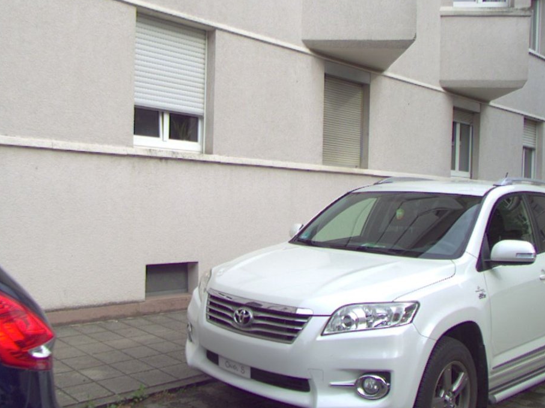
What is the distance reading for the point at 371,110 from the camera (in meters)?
9.95

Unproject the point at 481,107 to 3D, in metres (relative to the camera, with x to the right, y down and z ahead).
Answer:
(4.15, -1.89, 12.88)

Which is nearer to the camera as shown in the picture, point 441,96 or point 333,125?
point 333,125

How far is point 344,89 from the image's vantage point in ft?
31.4

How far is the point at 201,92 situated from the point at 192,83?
185 mm

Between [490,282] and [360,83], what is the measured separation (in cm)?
633

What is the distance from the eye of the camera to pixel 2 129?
539 cm

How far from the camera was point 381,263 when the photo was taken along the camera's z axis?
3.83m

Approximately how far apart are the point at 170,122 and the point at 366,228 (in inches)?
123

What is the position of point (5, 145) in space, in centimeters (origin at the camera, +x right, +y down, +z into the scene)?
(-255, -54, 542)

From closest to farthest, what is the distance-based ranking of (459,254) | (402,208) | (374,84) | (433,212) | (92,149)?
(459,254)
(402,208)
(92,149)
(433,212)
(374,84)

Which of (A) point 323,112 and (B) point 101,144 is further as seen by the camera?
(A) point 323,112

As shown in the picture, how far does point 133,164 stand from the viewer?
6.52 metres

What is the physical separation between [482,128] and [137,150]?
8.66 metres

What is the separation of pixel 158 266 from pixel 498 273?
157 inches

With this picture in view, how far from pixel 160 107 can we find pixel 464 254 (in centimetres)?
414

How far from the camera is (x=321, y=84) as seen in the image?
8982 millimetres

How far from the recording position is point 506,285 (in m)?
4.18

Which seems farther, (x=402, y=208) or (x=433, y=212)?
(x=433, y=212)

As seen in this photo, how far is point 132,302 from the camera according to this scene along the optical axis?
21.2 feet

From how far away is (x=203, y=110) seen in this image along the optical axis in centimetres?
750

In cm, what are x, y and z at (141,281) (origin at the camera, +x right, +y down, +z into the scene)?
(-149, 85, 661)

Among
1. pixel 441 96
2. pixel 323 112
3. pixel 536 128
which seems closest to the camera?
pixel 323 112
